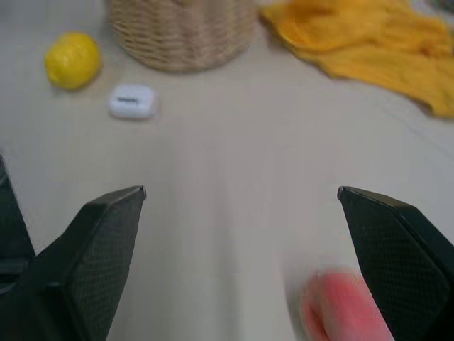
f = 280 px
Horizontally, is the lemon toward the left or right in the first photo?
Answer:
left
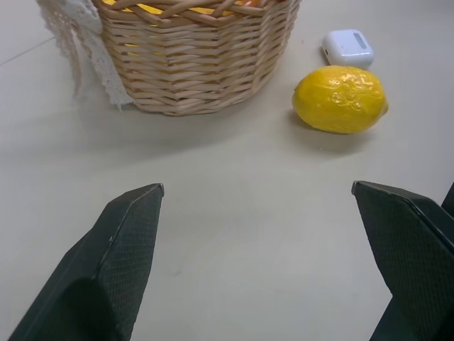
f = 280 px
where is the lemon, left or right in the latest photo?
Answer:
right
